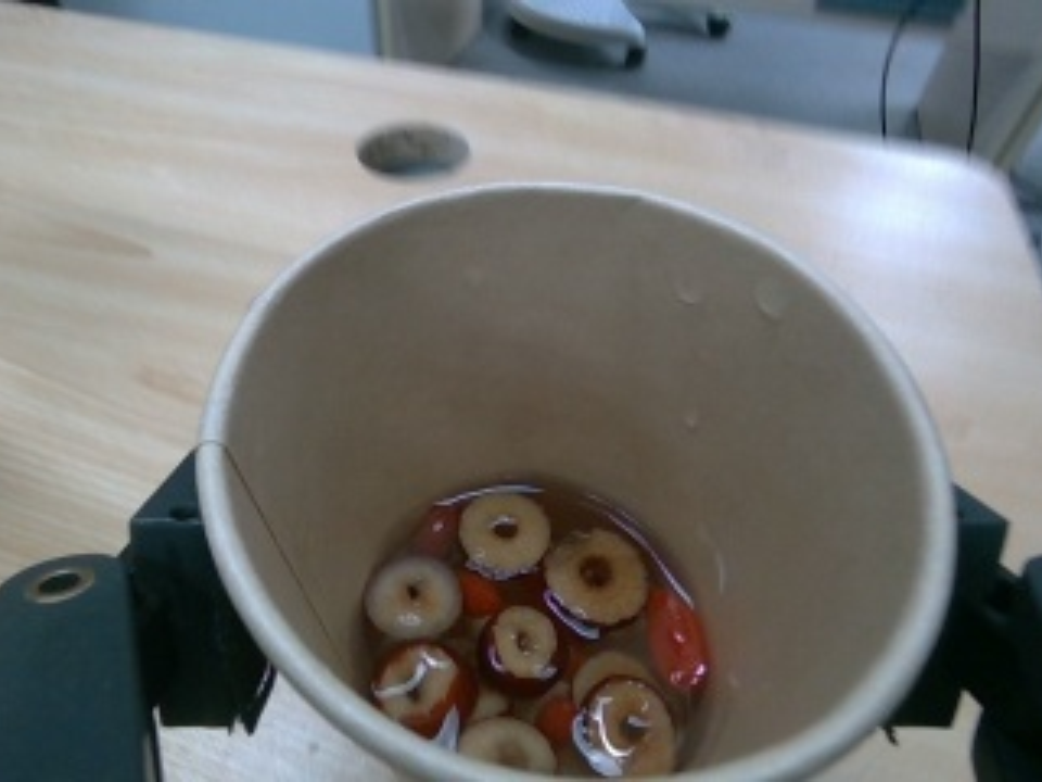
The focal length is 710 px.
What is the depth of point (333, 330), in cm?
9.3
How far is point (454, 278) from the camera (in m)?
0.103
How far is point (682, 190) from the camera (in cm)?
29.6
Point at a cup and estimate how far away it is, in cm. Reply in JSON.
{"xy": [564, 333], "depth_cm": 11.5}
